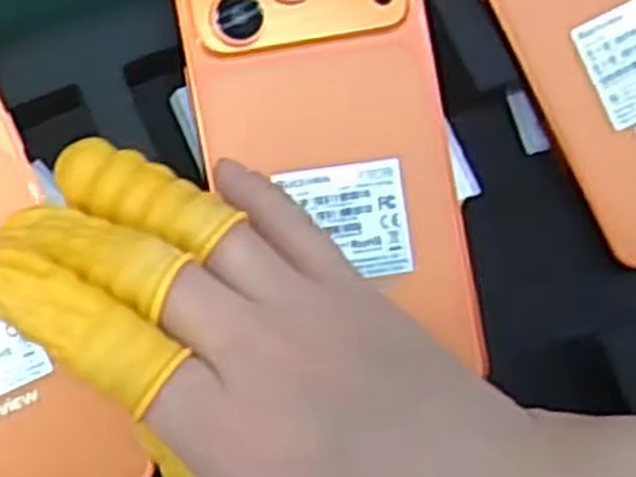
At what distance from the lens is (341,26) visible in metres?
0.293

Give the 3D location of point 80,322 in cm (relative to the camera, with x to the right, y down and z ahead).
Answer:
(-4.9, 1.8, 19.0)

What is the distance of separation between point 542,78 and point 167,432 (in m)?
0.181

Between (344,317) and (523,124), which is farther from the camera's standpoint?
(523,124)

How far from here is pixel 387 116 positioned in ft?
0.973

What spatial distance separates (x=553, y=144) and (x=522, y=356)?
70 millimetres

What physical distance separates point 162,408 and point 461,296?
0.444 ft

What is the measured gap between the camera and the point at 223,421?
19.2 centimetres

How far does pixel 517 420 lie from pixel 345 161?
103mm

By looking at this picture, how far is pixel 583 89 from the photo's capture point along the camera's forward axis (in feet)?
1.029

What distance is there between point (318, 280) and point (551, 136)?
0.129 meters

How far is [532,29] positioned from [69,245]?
0.569ft

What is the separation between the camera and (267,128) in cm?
28.7

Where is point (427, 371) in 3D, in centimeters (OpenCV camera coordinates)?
(2.4, 3.0, 21.7)

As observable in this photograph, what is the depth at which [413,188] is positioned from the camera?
0.980ft

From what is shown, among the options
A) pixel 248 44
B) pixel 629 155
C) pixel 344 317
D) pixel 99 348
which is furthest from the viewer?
pixel 629 155

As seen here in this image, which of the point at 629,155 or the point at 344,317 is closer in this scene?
the point at 344,317

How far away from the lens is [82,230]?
0.208 metres

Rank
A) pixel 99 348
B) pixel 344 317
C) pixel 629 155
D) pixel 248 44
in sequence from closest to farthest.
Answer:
pixel 99 348 < pixel 344 317 < pixel 248 44 < pixel 629 155

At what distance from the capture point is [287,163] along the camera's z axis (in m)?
0.289

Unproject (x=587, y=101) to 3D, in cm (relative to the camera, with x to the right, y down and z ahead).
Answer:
(8.4, -4.4, 31.4)

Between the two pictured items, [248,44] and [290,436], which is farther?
[248,44]

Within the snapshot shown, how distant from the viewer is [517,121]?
327 mm
